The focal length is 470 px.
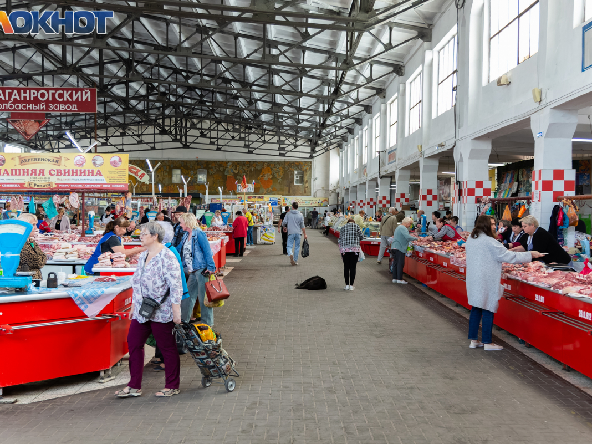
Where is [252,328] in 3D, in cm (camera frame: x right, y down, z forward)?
(-60, 147, 644)

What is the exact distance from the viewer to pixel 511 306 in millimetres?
5965

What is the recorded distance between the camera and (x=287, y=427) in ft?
11.4

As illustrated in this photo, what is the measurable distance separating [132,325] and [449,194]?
18924 mm

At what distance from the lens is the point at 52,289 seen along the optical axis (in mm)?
4225

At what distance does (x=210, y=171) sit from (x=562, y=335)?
39.5 meters

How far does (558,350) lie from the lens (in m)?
4.81

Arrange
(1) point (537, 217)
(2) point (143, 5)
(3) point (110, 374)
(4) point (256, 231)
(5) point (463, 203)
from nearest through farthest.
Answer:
(3) point (110, 374)
(1) point (537, 217)
(5) point (463, 203)
(2) point (143, 5)
(4) point (256, 231)

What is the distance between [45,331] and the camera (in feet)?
13.2

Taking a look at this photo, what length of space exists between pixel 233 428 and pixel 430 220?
13.6m

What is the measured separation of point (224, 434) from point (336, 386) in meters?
1.30

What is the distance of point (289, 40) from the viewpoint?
53.7 feet

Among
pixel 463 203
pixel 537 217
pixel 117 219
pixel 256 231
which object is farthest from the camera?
pixel 256 231

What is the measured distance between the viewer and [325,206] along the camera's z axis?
4295cm

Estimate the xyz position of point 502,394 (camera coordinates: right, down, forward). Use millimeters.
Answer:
(1811, 1517, 4124)

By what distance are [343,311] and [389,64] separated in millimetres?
13445

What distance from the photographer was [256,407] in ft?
12.6

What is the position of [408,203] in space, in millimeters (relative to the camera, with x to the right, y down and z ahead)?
(4933, -804, 20639)

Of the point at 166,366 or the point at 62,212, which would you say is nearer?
the point at 166,366

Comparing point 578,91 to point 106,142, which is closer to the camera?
point 578,91

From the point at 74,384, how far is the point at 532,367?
4530 mm

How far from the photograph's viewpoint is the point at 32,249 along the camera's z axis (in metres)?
4.51
